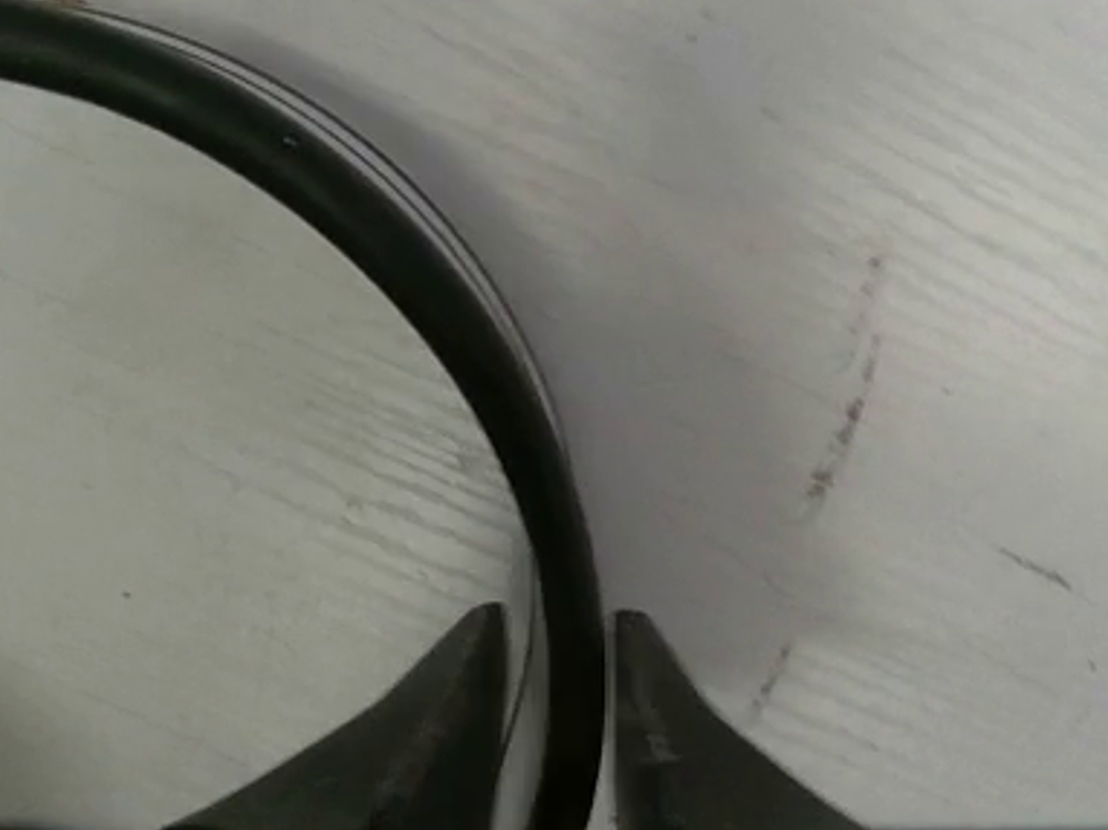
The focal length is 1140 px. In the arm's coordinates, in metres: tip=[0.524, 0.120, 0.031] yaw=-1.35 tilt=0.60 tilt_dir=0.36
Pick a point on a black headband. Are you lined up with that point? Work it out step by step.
Black headband: pixel (59, 47)
Going straight down, the gripper lands at: (557, 631)
Error right in the image ≈ -0.052 m
Error up in the image ≈ 0.071 m
Image right, in the arm's axes = (cos(yaw), sin(yaw)) = (cos(-1.35), sin(-1.35)) = (0.219, -0.976)
Image up, in the arm's axes = (-sin(yaw), cos(yaw)) = (0.976, 0.219)
Move = error right * image right + error up * image up = -0.052 * (0.219, -0.976) + 0.071 * (0.976, 0.219) = (0.058, 0.066) m
New position = tip + move = (0.524, 0.120) + (0.058, 0.066) = (0.582, 0.186) m
Length of the move = sqrt(0.058^2 + 0.066^2) = 0.088 m
Lined up (within 0.02 m)? 0.088 >= 0.02, so no
